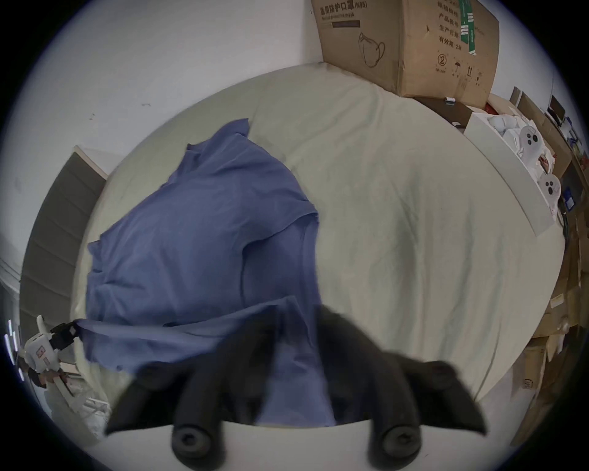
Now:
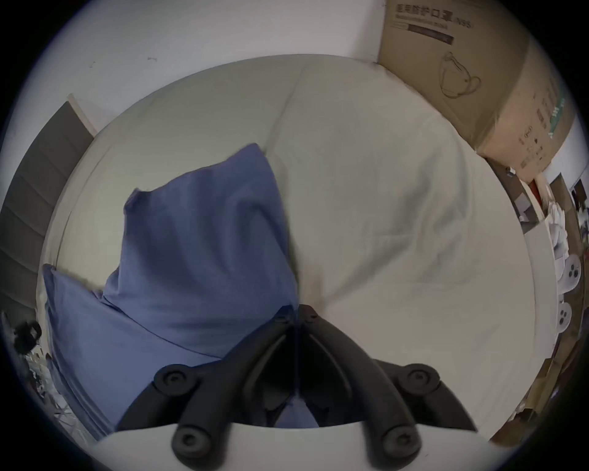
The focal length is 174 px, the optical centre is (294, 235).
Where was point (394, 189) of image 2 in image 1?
[314, 130]
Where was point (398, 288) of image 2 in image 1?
[319, 163]
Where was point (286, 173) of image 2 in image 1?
[258, 141]
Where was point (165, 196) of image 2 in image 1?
[198, 167]
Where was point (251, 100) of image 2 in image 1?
[233, 116]
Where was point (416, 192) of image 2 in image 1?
[329, 127]
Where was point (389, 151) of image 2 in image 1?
[314, 115]
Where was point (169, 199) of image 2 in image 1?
[201, 167]
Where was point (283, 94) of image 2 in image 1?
[251, 107]
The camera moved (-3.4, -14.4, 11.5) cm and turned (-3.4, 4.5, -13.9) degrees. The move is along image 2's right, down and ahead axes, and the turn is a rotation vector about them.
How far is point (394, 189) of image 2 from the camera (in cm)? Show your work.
In image 1: (314, 130)
Lens distortion: too large to triangulate
Depth by eye ≈ 14.3 cm
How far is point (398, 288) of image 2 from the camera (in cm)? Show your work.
In image 1: (319, 163)
Lens distortion: too large to triangulate
Depth by eye ≈ 11.0 cm
